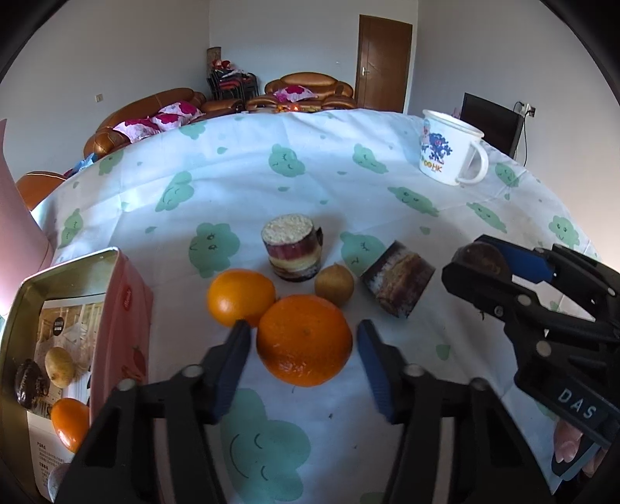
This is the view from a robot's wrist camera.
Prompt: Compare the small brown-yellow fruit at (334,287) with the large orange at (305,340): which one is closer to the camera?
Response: large orange

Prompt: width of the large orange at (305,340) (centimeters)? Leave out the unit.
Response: 4.5

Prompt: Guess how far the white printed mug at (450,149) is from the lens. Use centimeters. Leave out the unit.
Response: 24.9

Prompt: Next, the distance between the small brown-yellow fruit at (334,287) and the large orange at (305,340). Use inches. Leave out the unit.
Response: 1.9

